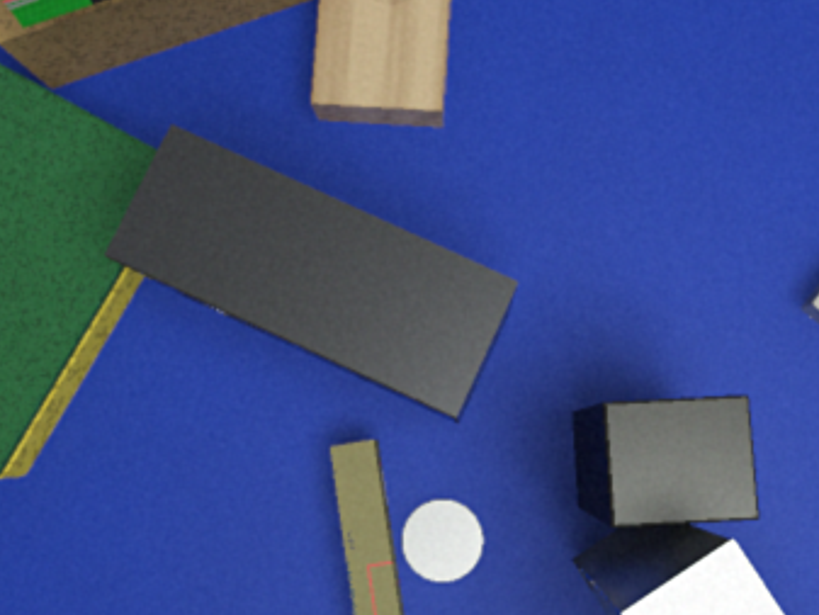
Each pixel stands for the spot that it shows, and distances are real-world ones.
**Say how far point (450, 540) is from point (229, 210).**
approx. 13.0 centimeters

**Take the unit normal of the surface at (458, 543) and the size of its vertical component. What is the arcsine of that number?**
approx. 90°

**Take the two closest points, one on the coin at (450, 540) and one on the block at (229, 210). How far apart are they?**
approx. 2.4 centimeters

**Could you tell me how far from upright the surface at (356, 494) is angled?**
approx. 90°

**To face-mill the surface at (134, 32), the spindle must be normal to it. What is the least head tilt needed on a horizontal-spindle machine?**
approx. 0°

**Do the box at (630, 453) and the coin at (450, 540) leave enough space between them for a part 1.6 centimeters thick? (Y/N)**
Y

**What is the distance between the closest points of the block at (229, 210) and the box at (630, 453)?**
approx. 3.1 centimeters

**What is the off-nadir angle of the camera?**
approx. 8°

